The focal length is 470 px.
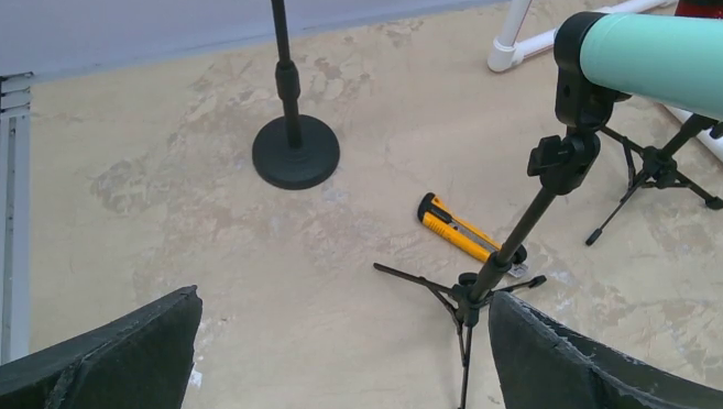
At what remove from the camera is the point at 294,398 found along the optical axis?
460 millimetres

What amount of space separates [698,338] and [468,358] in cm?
27.8

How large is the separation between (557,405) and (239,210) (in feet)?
1.664

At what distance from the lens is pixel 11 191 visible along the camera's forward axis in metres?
0.583

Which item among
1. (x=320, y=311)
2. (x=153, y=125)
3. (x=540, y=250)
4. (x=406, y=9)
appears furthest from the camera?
(x=406, y=9)

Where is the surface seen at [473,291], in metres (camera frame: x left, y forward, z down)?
(-0.101, 0.423, 0.079)

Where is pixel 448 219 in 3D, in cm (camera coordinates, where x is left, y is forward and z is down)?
(-10.1, 55.0, 1.8)

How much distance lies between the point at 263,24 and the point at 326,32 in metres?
0.095

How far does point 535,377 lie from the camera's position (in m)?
0.104

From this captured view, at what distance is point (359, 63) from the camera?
697mm

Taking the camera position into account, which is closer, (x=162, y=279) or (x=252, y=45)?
(x=162, y=279)

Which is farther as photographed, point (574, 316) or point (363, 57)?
point (363, 57)

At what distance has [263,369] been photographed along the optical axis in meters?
0.473

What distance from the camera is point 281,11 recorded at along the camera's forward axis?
423 mm

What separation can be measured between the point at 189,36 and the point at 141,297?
0.398 meters

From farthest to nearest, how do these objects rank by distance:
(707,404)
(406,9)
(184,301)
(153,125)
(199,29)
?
(406,9), (199,29), (153,125), (184,301), (707,404)

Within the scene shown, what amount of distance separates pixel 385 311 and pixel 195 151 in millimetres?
314

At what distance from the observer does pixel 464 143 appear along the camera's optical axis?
0.631 metres

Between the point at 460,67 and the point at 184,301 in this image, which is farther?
the point at 460,67

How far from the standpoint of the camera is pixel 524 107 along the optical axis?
0.667 m

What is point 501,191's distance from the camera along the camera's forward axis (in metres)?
0.594

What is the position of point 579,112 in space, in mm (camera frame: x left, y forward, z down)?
(-107, 232, -45)

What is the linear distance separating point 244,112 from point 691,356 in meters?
0.608
